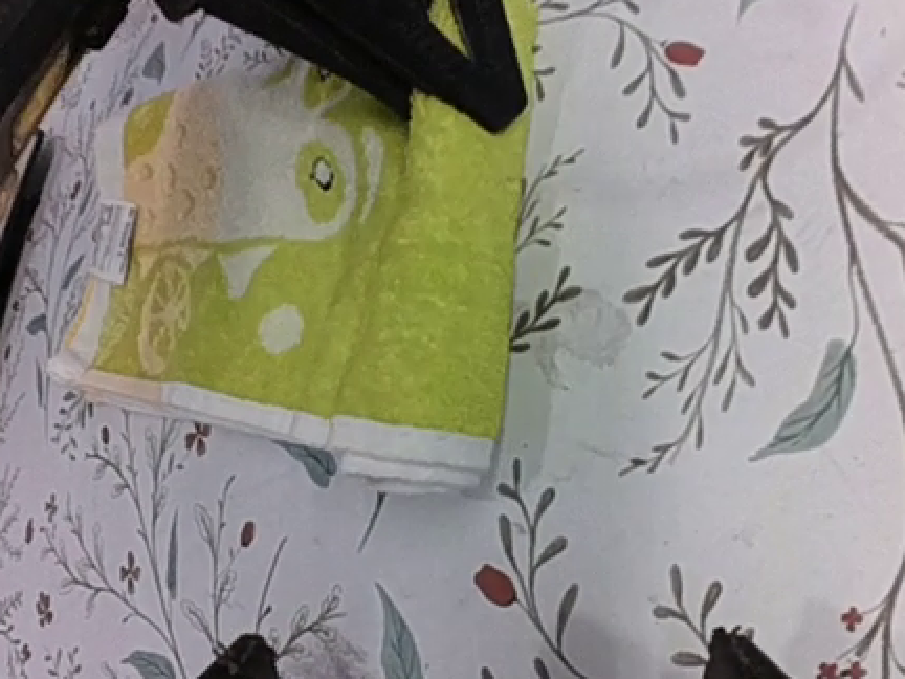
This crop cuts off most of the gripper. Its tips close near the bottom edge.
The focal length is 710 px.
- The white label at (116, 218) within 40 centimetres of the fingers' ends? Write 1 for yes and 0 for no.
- 1
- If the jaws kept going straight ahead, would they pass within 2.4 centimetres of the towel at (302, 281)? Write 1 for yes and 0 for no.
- 0
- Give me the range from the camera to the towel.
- 19.1 centimetres
